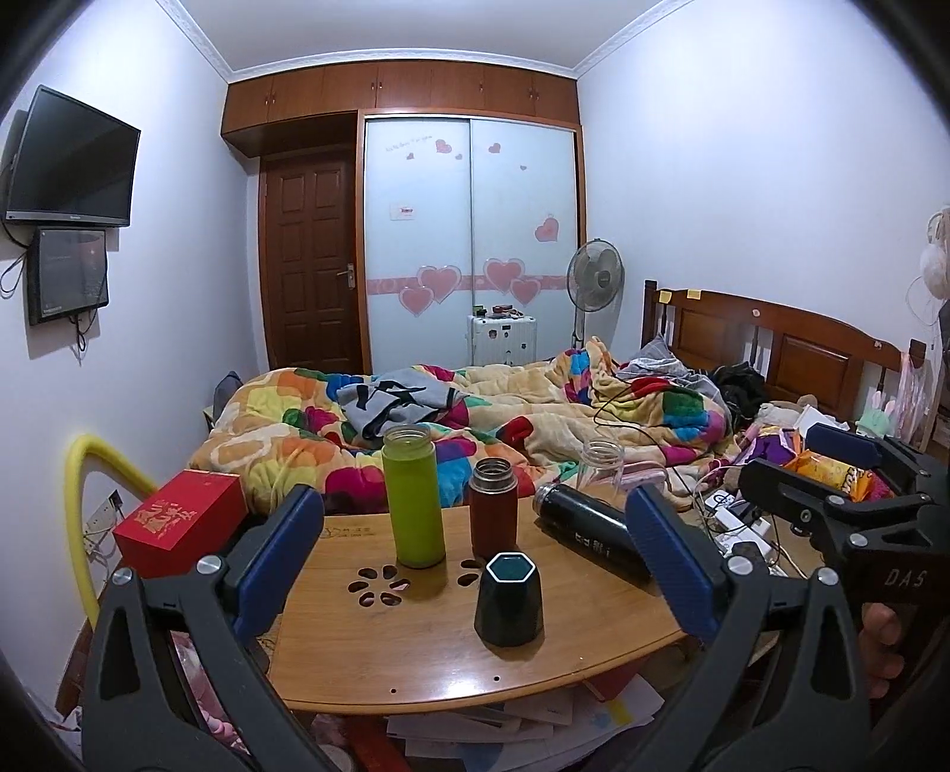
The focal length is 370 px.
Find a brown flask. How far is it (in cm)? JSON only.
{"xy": [493, 512], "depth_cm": 42.3}
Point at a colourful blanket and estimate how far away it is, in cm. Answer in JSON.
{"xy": [475, 410], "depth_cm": 104.9}
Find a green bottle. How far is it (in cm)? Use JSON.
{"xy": [411, 496], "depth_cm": 39.7}
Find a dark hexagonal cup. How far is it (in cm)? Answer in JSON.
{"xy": [509, 600], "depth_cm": 29.5}
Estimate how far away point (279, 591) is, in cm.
7.9
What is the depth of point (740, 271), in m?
1.18
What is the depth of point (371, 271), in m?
2.26
